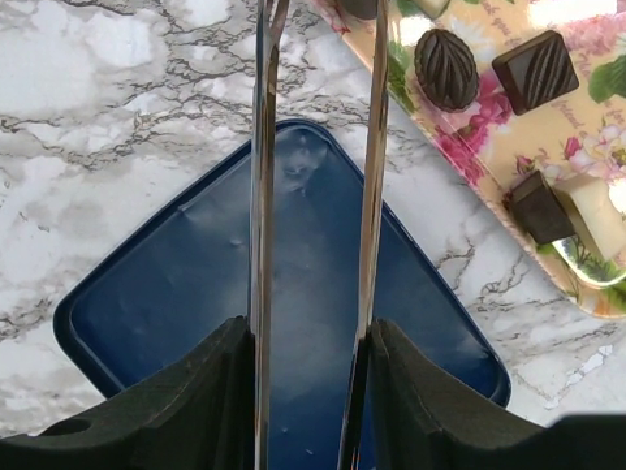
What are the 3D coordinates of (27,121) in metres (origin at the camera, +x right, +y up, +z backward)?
(-0.142, 0.056, -0.262)

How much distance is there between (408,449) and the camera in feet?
0.227

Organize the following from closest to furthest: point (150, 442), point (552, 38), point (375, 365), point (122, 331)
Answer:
point (150, 442) → point (375, 365) → point (552, 38) → point (122, 331)

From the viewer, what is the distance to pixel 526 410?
262 millimetres

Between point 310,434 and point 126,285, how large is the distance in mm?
130

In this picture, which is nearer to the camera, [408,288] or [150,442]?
[150,442]

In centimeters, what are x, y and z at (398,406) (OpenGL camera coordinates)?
(1.4, -2.8, -8.2)

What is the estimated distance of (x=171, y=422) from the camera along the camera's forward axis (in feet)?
0.242

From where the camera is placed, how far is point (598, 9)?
209 mm

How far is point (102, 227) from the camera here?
270 mm

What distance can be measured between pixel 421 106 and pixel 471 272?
0.084 meters

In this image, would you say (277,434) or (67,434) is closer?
(67,434)

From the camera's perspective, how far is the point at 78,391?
29.9 centimetres

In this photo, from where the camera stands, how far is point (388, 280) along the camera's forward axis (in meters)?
0.254

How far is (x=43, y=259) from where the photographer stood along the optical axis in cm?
28.0

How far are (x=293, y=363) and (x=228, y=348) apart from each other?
0.165 m

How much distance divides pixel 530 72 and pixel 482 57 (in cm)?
2.3

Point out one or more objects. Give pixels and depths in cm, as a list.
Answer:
- blue lid [303, 272]: 26.0 cm
